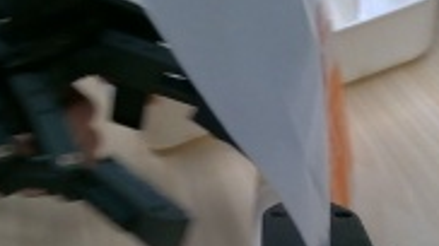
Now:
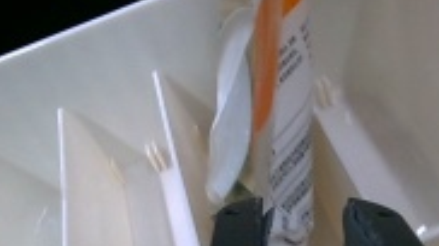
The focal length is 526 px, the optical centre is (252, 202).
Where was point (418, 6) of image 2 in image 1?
out of view
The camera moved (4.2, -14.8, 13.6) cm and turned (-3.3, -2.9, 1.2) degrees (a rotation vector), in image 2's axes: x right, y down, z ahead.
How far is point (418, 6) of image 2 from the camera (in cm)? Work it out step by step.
Same point in image 1: out of view, so can't triangulate
Depth by eye ~ 22.1 cm
